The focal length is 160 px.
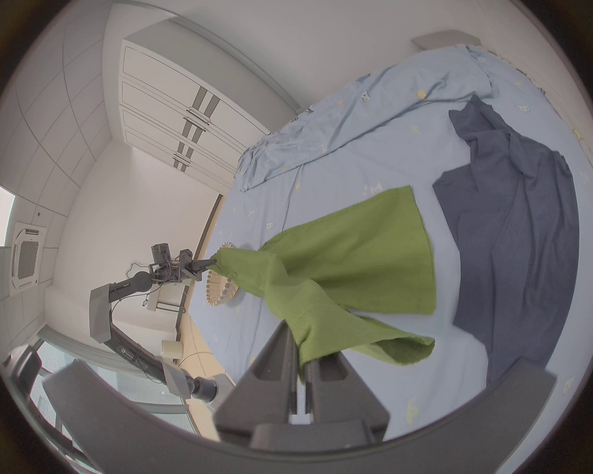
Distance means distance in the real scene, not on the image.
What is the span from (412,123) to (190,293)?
382.5 cm

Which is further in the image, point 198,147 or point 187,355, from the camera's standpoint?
point 187,355

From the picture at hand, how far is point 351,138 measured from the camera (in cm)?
47.2

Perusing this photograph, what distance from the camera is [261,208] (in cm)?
74.1

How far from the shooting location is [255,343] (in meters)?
0.438

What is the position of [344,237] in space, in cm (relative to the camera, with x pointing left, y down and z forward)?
(-10.9, 0.1, 34.9)

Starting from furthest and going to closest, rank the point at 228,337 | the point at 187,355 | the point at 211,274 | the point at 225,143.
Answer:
the point at 187,355
the point at 225,143
the point at 211,274
the point at 228,337

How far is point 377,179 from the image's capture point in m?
0.366

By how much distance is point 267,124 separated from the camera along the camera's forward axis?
111.2 cm

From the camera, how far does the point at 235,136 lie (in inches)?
48.21

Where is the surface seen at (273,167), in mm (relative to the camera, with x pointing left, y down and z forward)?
(114, -352, 769)

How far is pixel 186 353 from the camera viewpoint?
2.135m

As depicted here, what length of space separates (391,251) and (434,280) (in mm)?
92

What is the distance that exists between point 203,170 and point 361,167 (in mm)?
2090

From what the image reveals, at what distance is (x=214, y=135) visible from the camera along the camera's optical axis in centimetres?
123.8

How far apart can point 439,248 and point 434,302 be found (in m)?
0.095

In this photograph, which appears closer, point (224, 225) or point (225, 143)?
point (224, 225)

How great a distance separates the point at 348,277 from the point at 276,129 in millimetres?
1332

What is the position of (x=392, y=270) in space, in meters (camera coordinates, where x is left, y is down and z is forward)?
(-0.176, 0.061, 0.262)

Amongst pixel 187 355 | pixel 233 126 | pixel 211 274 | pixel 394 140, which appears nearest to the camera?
pixel 394 140

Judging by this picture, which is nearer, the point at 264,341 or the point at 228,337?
the point at 264,341

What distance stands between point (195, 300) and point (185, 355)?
2441 mm

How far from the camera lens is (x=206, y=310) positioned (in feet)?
2.557
